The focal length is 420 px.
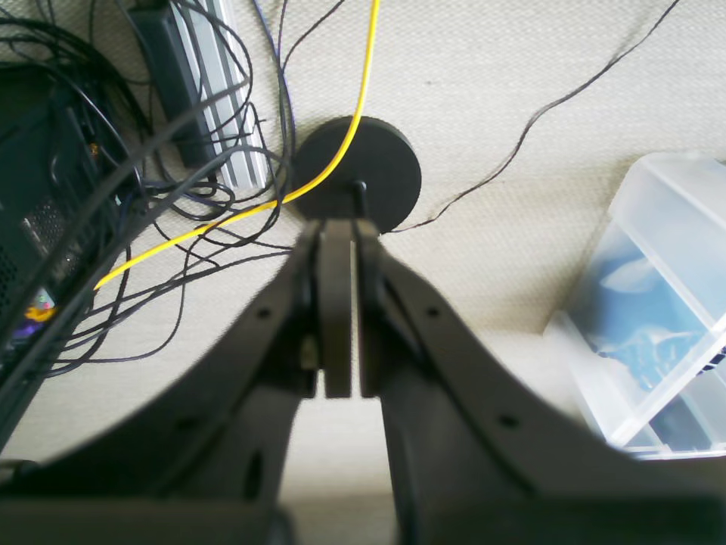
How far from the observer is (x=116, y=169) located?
1.760ft

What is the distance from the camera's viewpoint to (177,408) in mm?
59

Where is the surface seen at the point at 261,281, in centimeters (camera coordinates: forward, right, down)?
(74.9, -18.6, 1.6)

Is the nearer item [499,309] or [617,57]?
[617,57]

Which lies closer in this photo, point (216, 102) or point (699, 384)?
point (216, 102)

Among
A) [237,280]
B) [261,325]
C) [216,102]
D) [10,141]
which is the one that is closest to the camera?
[261,325]

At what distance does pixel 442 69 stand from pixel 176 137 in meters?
0.359

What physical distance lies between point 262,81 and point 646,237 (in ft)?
1.987

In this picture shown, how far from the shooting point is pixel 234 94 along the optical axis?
51.5cm

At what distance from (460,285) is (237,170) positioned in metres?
0.469

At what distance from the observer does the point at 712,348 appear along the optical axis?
540 mm

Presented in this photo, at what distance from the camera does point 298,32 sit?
50.5cm

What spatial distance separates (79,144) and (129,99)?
0.342ft

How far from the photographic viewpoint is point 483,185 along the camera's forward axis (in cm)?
67.4

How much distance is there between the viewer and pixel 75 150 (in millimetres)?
457

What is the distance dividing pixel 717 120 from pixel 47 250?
0.916 m

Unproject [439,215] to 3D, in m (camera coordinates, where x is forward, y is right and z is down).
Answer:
(0.704, 0.127, -0.096)

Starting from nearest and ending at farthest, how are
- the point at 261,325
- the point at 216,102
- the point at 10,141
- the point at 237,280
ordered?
the point at 261,325 < the point at 10,141 < the point at 216,102 < the point at 237,280

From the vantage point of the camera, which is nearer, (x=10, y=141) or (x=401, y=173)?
(x=10, y=141)

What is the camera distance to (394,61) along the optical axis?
53.9 cm

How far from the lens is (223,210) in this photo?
635 millimetres

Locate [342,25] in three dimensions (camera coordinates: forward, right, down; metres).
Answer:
(0.506, -0.025, -0.302)

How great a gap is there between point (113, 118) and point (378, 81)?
0.347 m
